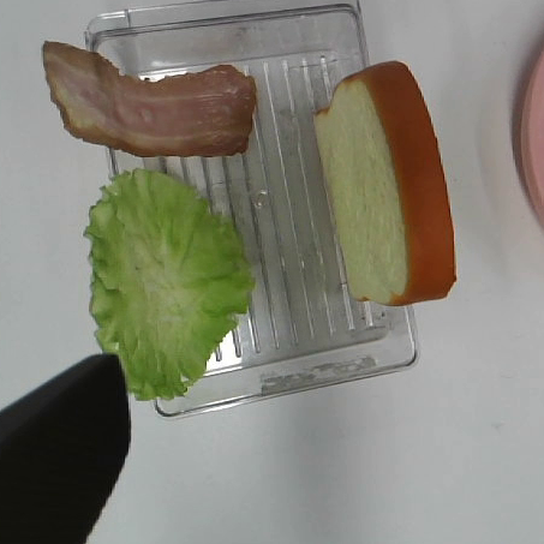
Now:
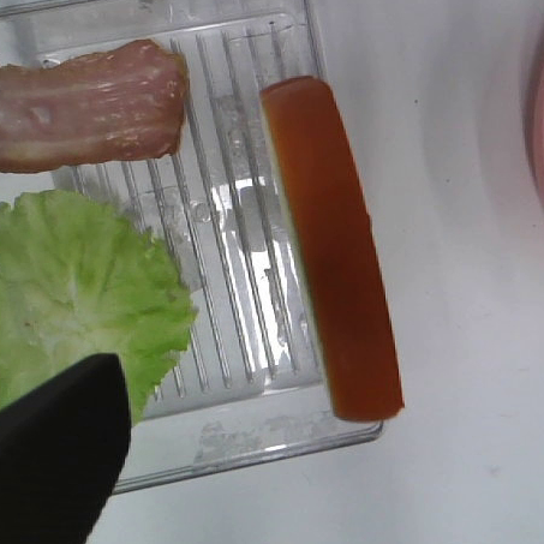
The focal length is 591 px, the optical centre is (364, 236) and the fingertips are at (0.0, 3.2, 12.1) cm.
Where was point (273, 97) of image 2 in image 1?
[365, 72]
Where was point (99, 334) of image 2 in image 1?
[179, 292]
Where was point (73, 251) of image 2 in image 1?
[166, 221]
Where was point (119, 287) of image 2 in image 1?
[196, 256]
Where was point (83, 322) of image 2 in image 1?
[168, 280]
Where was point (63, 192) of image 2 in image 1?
[160, 174]
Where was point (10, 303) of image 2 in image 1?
[128, 247]
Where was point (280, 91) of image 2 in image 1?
[371, 67]
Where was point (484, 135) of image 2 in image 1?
[483, 150]
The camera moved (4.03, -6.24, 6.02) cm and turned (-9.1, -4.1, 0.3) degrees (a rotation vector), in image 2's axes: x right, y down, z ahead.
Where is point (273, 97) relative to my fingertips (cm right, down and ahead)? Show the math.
In image 1: (365, 72)
Lens distortion: small
With the camera's turn undone = (365, 72) rotated by (9.1, 4.1, -0.3) degrees = (408, -35)
Shift in x = 408 - 273 = 135 px
Pixels from centre = 408 - 364 = 44 px
Depth = (focal length * move right - pixels from centre * move ahead) / shift = (591 * 4.03 - 44 * 6.02) / 135 = (2381.73 - 264.88) / 135 = 2116.85 / 135 = 15.7 cm
Right of the camera = (x - centre x) * depth / focal length = (273 - 364) * 15.7 / 591 = -2.4 cm
Down from the camera = (y - centre y) * depth / focal length = (97 - 236) * 15.7 / 591 = -3.7 cm
From the fingertips = (right, down, depth) - fingertips = (-2.4, -3.7, 15.7) - (0.0, 3.2, 12.1) = (-2.4, -6.9, 3.6) cm
Would the fingertips close on that exact spot? no
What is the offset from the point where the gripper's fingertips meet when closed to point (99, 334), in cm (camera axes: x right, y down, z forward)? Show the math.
In image 1: (179, 292)
Lens distortion: small
With the camera's turn undone = (179, 292) rotated by (9.1, 4.1, -0.3) degrees = (225, 199)
Shift in y = 199 - 334 = -135 px
Pixels from centre = 199 - 236 = -37 px
Depth = (focal length * move down - pixels from centre * move ahead) / shift = (591 * (-6.24) - (-37) * 6.02) / (-135) = (-3687.84 - (-222.74)) / (-135) = -3465.1 / (-135) = 25.7 cm
Right of the camera = (x - centre x) * depth / focal length = (99 - 364) * 25.7 / 591 = -11.5 cm
Down from the camera = (y - centre y) * depth / focal length = (334 - 236) * 25.7 / 591 = 4.3 cm
From the fingertips = (right, down, depth) - fingertips = (-11.5, 4.3, 25.7) - (0.0, 3.2, 12.1) = (-11.5, 1.1, 13.6) cm
Would the fingertips close on that exact spot? no
